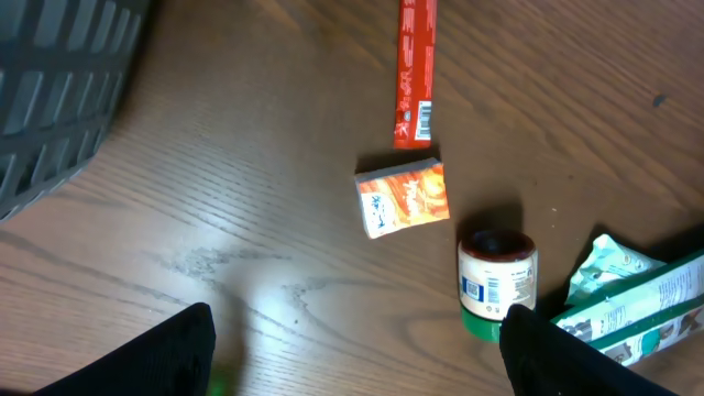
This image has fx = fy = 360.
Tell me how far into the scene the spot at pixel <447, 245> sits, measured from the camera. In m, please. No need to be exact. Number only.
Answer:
0.35
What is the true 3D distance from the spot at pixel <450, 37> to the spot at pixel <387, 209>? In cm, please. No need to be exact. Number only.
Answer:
15
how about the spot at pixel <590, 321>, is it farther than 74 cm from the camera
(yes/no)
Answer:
no
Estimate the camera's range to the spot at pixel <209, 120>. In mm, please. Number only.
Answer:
283
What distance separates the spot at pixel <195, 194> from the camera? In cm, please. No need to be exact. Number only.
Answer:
30
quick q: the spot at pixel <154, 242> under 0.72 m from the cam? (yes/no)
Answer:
yes
